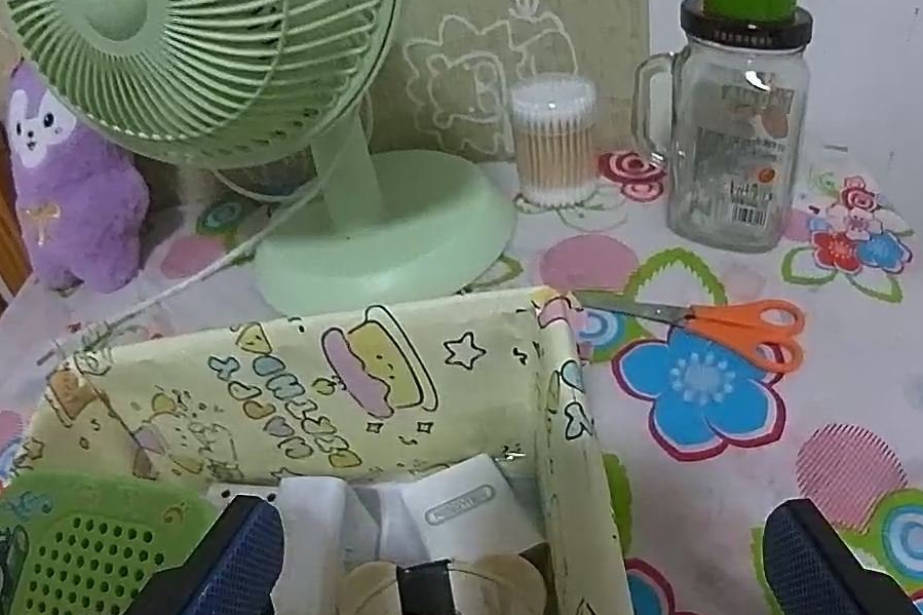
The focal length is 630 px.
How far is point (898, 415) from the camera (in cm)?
26.5
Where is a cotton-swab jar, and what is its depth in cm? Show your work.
Pixel: (552, 107)
Endpoints: (514, 140), (595, 139)
Size in pixels = √((595 - 514)² + (140 - 139)²) = 81 px
Actual size ≈ 5.2 cm
Distance from the camera = focal length · actual size / size in pixels = 630 · 5.2 / 81 = 40.4 cm
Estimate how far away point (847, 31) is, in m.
0.409
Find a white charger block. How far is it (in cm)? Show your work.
Pixel: (466, 509)
Endpoints: (421, 537), (513, 495)
Size in pixels = √((513 - 421)² + (537 - 495)²) = 101 px
Actual size ≈ 3.7 cm
Distance from the camera = focal length · actual size / size in pixels = 630 · 3.7 / 101 = 23.1 cm
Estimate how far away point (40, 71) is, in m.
0.232
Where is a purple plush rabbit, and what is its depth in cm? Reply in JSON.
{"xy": [84, 199], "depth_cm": 37.1}
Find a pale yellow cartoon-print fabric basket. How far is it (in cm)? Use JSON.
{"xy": [410, 389], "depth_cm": 22.1}
